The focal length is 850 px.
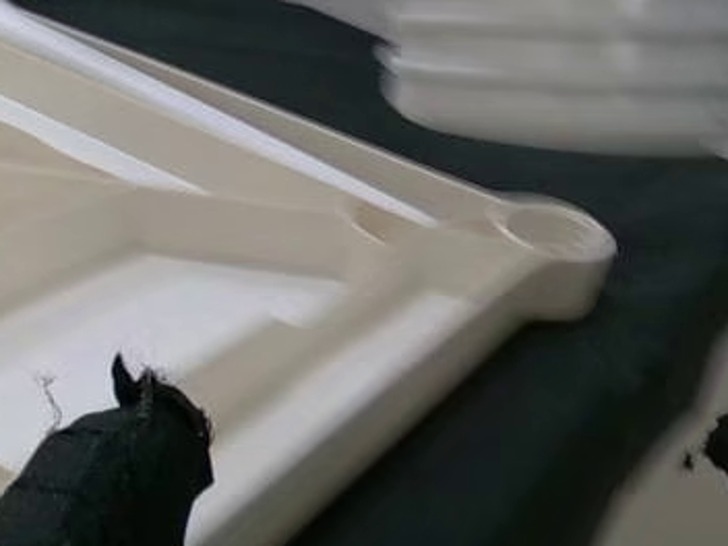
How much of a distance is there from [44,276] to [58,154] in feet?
0.35

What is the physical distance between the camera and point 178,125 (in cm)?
46.4

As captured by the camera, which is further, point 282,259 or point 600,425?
point 282,259

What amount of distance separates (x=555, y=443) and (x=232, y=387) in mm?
121

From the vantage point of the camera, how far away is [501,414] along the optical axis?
321 millimetres

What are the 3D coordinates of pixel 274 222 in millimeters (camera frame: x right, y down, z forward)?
(-40, -23, 391)

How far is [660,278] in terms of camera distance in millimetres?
436

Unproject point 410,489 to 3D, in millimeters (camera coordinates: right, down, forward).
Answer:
(16, 73, 281)

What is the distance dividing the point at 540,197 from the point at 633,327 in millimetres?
135

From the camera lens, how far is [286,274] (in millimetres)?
395

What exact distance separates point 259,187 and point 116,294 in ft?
0.34

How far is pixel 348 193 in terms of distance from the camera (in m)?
0.41

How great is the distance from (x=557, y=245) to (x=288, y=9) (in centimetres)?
51.0

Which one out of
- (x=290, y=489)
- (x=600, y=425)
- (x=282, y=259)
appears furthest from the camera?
(x=282, y=259)

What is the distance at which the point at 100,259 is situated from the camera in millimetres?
376

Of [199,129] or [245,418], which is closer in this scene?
[245,418]

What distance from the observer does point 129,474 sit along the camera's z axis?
3.16 inches

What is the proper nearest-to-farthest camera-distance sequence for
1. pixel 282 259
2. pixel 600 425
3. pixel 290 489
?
pixel 290 489, pixel 600 425, pixel 282 259

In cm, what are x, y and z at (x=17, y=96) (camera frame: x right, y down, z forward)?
(-20.4, -10.4, 52.2)

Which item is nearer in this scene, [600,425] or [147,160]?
[600,425]

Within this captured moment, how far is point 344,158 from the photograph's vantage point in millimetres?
423

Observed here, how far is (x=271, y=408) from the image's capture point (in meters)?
0.28

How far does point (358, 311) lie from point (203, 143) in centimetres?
17.5
